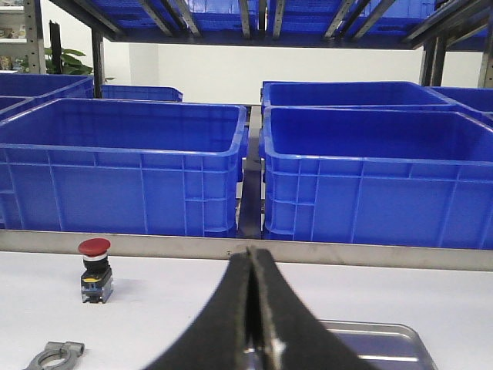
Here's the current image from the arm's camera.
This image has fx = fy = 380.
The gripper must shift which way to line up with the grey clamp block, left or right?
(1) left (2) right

1

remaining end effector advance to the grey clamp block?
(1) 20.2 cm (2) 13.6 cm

1

